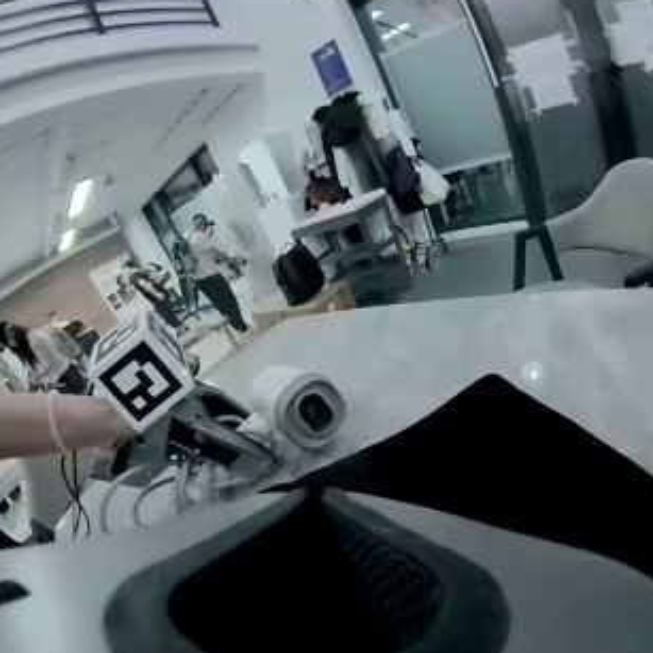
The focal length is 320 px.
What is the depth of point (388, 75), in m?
2.426
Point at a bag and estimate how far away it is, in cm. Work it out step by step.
Pixel: (300, 277)
Endpoints: (284, 248), (312, 298)
Span in pixels = sqrt((312 - 284)^2 + (298 - 248)^2) = 57 px
Real span: about 41.1 cm
Distance from the camera = focal length * real span / span in pixels = 320 * 41.1 / 57 = 230.7 cm
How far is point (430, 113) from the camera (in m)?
2.454
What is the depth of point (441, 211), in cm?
301.6
